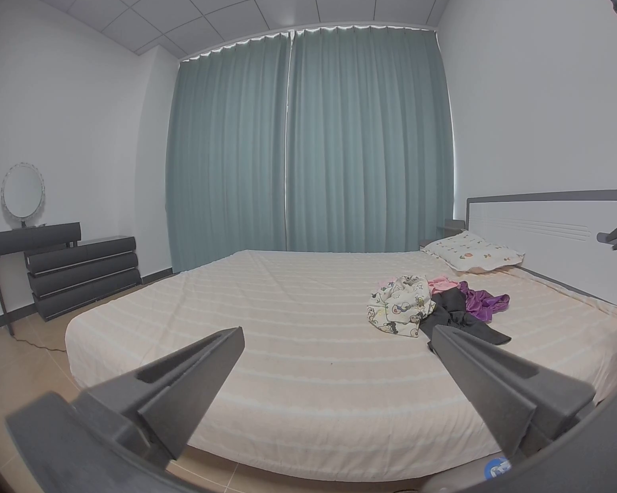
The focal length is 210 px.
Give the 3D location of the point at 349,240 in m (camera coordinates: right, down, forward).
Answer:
(0.405, -0.052, 2.001)

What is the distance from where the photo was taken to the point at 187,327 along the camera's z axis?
23.98 inches

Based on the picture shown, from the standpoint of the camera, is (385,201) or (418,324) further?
(385,201)

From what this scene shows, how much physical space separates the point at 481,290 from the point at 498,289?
178 millimetres

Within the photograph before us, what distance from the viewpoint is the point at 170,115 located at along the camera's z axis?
214.7 cm

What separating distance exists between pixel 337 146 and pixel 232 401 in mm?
2014

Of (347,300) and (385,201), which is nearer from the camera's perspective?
(347,300)

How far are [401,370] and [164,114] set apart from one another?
328.6 cm

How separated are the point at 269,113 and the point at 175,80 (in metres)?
1.660

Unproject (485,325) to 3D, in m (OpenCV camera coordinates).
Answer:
(0.503, 0.244, 0.449)

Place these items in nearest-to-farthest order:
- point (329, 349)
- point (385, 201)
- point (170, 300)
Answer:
point (329, 349) < point (170, 300) < point (385, 201)

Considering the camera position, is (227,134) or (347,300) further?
(227,134)

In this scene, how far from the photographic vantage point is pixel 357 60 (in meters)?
1.620

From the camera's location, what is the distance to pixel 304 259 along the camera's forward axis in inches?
59.21

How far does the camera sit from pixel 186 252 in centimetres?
245.3

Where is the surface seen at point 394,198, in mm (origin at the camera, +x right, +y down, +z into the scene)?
(819, -460, 1841)

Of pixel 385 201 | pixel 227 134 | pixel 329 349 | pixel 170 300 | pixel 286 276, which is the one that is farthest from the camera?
pixel 227 134

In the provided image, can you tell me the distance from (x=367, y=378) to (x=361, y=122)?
6.752 feet

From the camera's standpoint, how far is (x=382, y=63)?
1.572 meters

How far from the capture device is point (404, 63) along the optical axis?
4.990 feet

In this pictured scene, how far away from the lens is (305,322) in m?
0.652

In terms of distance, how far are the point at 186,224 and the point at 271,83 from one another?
75.21 inches

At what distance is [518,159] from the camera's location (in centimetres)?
77.7
